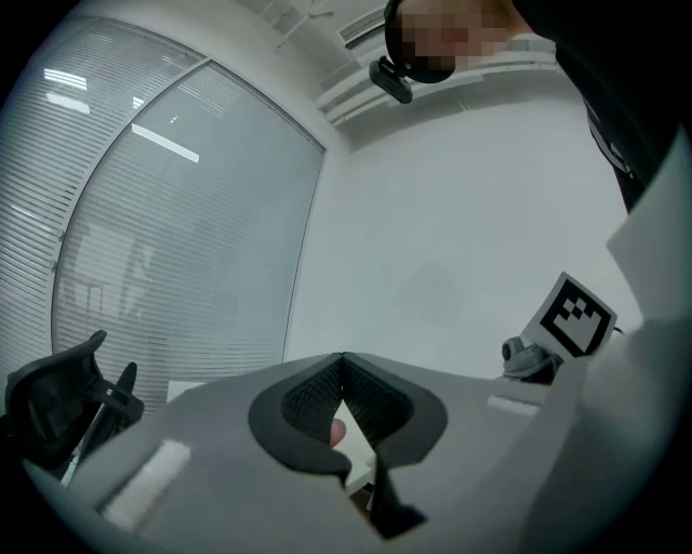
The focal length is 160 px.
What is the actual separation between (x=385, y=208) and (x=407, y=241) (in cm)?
30.8

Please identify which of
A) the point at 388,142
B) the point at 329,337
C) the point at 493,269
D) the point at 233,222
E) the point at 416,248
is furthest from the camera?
the point at 388,142

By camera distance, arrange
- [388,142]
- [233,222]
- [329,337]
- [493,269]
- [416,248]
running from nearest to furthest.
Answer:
[493,269] → [233,222] → [416,248] → [329,337] → [388,142]

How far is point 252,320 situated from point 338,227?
884 mm

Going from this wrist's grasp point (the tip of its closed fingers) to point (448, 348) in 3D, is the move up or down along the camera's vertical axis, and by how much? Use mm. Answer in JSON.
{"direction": "down", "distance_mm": 279}

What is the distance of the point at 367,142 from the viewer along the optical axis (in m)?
1.333

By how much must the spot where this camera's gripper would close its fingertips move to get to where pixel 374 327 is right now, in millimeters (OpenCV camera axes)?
(160, 236, 759)

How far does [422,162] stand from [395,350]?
3.936 ft

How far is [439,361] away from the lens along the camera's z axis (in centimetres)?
62.8

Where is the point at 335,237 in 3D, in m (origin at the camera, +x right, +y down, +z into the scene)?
(-0.066, -0.291, 1.231)

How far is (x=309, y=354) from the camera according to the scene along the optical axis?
1064 millimetres

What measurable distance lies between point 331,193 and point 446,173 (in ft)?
2.766

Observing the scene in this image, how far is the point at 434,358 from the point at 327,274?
846 millimetres

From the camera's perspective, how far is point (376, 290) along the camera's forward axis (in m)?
0.920

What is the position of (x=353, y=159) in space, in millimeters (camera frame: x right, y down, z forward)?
(84, -1119, 1378)

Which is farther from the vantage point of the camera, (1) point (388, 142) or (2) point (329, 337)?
(1) point (388, 142)

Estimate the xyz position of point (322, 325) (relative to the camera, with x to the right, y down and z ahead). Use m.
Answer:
(-0.153, 0.354, 1.114)

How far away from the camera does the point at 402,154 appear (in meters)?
1.040

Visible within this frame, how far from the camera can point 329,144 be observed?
1.212 meters

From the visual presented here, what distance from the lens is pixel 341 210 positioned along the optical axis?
4.172 ft

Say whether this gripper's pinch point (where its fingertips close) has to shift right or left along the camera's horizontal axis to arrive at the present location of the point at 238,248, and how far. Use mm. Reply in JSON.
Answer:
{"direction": "left", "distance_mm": 516}

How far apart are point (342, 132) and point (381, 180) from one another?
844 mm

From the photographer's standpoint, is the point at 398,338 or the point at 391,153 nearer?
the point at 398,338

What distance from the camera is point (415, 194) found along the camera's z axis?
90.9 cm

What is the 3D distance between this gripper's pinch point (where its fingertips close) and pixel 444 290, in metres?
0.753

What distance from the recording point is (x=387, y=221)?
988mm

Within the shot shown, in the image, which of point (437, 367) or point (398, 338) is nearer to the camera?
point (437, 367)
